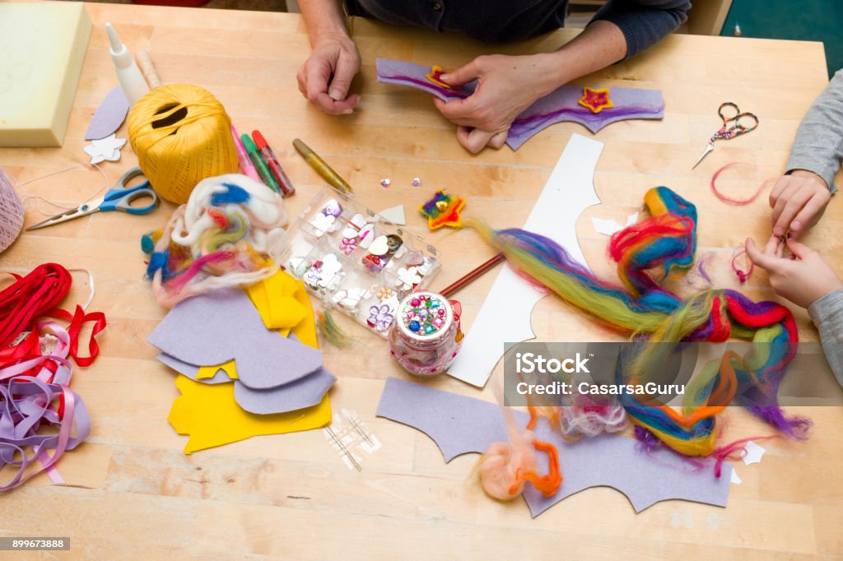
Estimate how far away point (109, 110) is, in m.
1.207
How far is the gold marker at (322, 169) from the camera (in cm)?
114.3
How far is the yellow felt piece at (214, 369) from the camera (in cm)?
97.9
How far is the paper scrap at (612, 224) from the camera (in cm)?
110.8
